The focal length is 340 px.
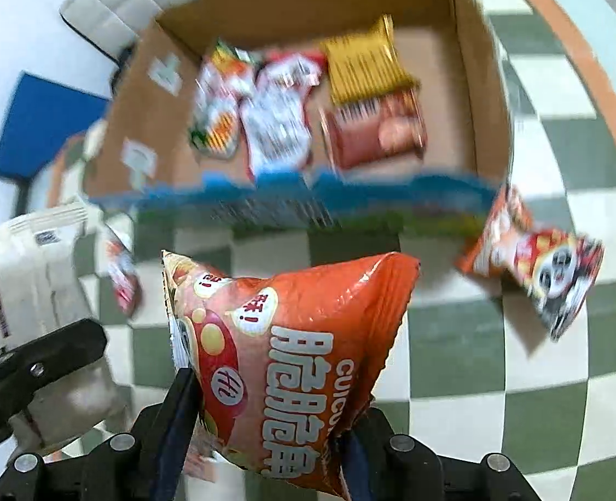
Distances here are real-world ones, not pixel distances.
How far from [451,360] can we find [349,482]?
19.1 cm

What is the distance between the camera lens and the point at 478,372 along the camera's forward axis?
8.95 inches

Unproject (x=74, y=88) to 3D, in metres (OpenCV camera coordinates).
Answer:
(-0.590, -0.457, 0.662)

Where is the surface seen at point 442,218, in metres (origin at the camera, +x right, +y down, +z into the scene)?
(0.094, -0.024, 0.222)

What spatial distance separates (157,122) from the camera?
351 millimetres

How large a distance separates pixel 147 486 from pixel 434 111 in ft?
1.051

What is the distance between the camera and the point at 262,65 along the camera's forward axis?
0.353 meters

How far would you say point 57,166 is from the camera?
1.783 ft

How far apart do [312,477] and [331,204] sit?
0.168 metres

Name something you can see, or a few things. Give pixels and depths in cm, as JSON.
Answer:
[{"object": "orange puffed snack bag", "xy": [291, 357], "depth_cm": 7.4}, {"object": "orange panda bag", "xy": [536, 259], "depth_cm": 20.0}]

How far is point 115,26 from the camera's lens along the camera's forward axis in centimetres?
77.8

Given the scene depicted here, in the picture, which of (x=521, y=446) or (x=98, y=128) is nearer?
(x=521, y=446)

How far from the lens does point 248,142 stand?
1.089ft

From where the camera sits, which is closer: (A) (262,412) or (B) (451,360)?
(A) (262,412)

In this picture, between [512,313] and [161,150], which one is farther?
[161,150]

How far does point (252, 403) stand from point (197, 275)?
0.142 ft

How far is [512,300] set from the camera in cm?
22.9

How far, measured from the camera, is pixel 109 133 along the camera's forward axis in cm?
29.0
